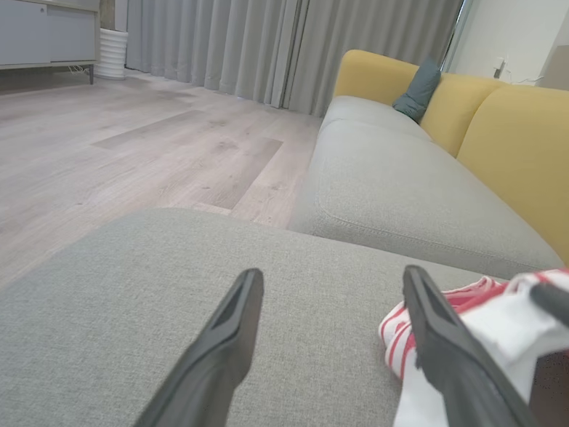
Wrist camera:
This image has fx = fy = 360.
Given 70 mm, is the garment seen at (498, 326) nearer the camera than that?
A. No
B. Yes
A.
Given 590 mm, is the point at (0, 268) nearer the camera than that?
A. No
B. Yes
A.
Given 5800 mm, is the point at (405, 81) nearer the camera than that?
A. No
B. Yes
B.
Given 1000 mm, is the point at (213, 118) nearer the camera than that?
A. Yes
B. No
B.
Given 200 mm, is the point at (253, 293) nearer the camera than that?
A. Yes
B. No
A.
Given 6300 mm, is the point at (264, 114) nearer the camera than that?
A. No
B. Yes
B.
